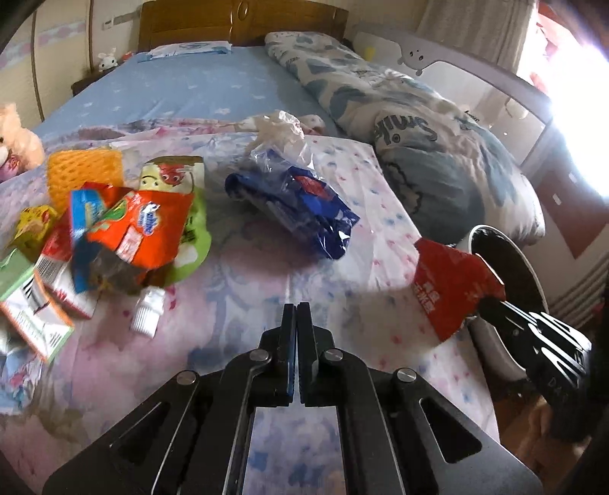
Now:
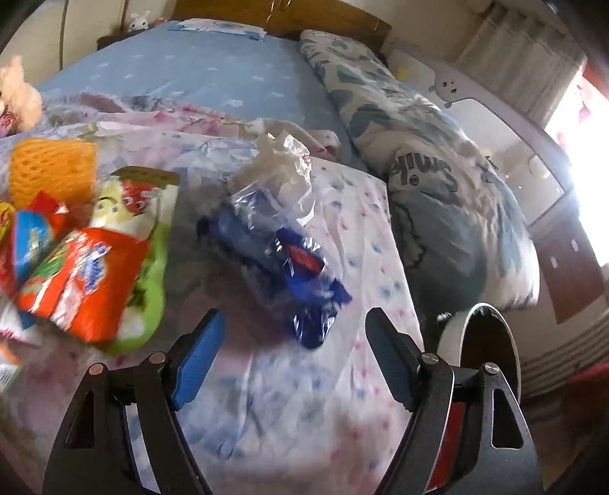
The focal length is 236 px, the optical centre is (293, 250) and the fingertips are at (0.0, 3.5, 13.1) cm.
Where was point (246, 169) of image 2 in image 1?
[253, 144]
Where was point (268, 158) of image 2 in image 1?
[268, 131]
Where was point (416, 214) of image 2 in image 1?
[406, 167]
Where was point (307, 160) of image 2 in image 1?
[297, 126]
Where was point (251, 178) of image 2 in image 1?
[260, 144]
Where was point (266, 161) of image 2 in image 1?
[267, 134]
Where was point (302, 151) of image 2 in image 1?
[294, 121]
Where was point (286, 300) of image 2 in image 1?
[307, 220]
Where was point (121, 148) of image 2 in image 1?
[139, 156]
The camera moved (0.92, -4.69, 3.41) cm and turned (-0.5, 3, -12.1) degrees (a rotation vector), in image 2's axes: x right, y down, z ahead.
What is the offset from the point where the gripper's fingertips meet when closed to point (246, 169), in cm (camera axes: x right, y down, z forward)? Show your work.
In image 1: (253, 144)
Lens distortion: too large to triangulate
Estimated depth ≈ 15.8 cm
Right of the camera ≈ -3.3 cm
Down from the camera ≈ -5.7 cm
From the fingertips = (right, down, depth) − fingertips = (-3.3, -5.7, 15.8) − (0.0, 3.5, 13.1) = (-3.3, -9.2, 2.7) cm
Would closing now pinch that exact spot? no
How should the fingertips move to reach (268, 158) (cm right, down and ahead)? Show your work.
In image 1: (268, 131)
Lens distortion: too large to triangulate
Estimated depth ≈ 14.7 cm
Right of the camera ≈ -1.7 cm
Down from the camera ≈ -6.0 cm
From the fingertips = (right, down, depth) − fingertips = (-1.7, -6.0, 14.7) − (0.0, 3.5, 13.1) = (-1.7, -9.5, 1.6) cm
Would closing now pinch that exact spot? no
